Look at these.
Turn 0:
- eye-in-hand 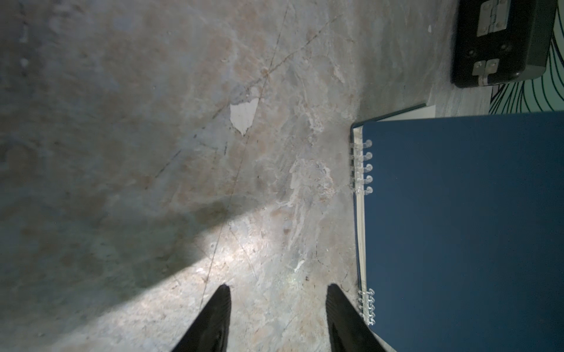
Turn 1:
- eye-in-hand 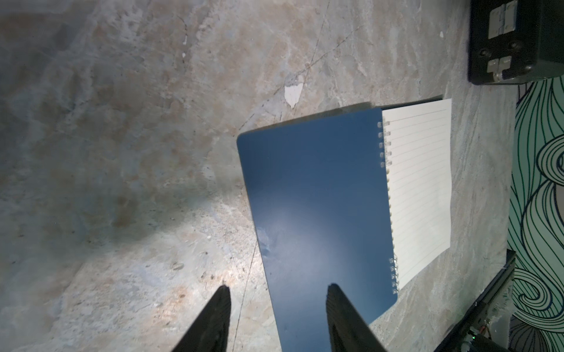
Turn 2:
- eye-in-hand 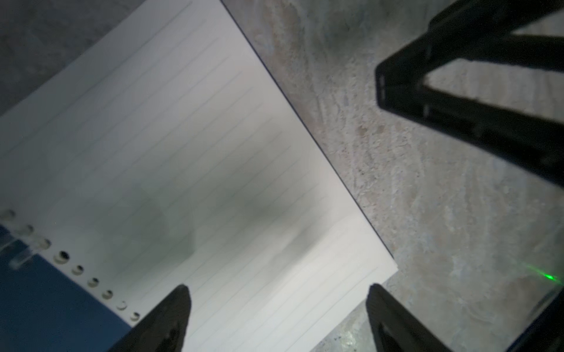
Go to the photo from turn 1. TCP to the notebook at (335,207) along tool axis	9.4 cm
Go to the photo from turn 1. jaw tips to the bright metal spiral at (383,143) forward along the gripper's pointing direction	14.6 cm
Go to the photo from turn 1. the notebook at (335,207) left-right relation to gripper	Right
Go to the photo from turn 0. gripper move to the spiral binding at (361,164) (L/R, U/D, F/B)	Right 7.2 cm; up 2.1 cm; forward 9.7 cm
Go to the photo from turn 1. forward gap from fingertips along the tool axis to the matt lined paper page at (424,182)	17.1 cm
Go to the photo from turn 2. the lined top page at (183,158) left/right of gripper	Left
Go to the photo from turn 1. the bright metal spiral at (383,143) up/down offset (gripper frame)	Up 2.3 cm
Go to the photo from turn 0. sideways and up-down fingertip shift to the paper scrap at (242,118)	Left 2.1 cm; up 6.6 cm
